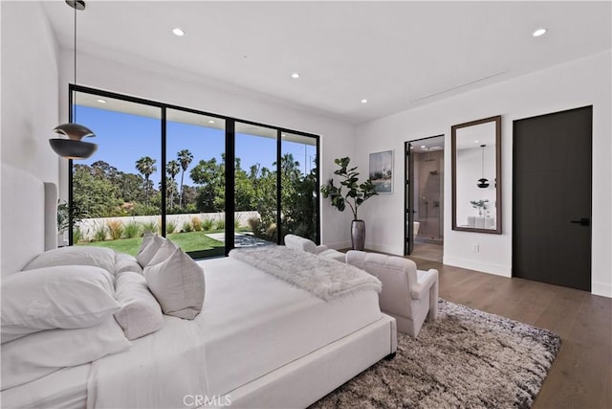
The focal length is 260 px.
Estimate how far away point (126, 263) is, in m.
1.921
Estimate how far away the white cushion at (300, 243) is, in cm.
298.2
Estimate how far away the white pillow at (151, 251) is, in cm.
206.4
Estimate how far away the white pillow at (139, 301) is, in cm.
117.1
